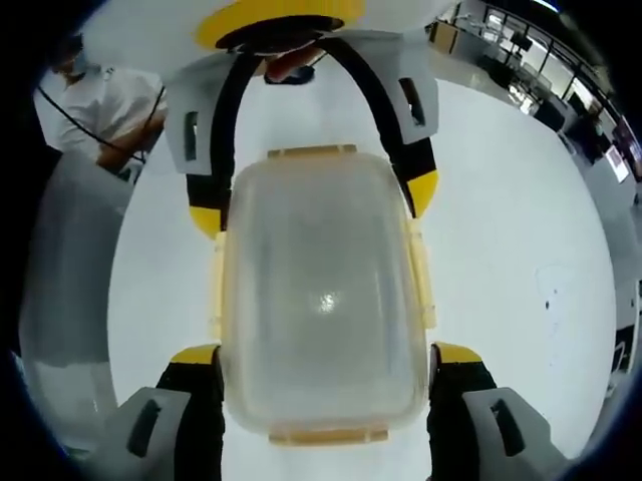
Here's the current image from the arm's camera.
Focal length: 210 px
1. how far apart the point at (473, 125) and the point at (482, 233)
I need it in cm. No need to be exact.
23cm
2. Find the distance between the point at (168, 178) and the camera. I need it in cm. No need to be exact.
23cm
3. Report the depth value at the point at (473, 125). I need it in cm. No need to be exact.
26cm
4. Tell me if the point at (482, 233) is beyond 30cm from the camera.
no
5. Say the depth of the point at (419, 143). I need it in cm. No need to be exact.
9cm
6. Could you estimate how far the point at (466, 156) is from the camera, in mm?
227mm
